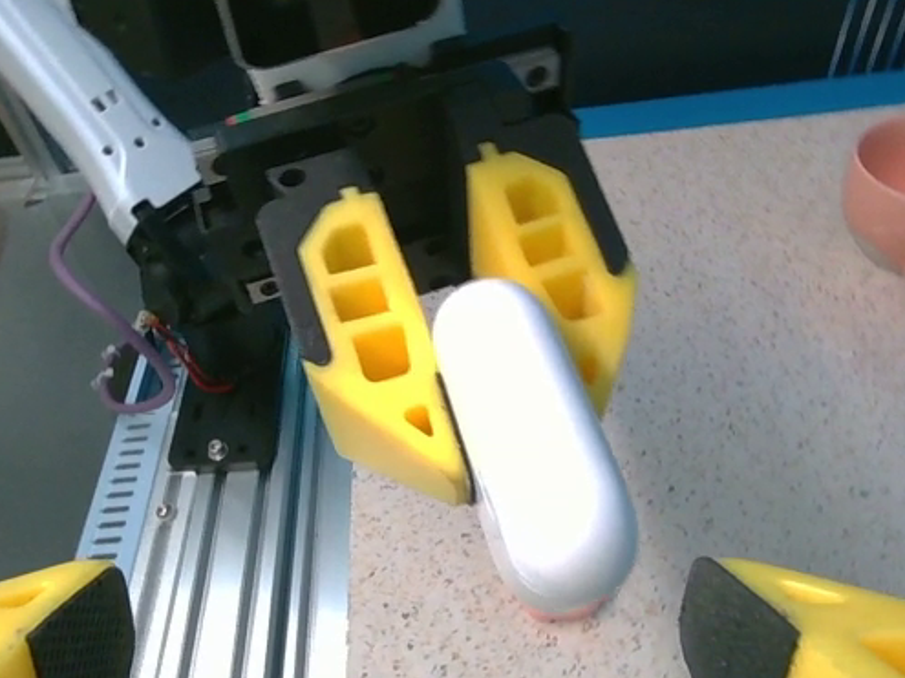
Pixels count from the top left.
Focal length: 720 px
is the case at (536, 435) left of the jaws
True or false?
False.
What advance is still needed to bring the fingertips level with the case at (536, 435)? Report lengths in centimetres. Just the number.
2.8
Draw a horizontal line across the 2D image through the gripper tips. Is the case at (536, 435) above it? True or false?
True.
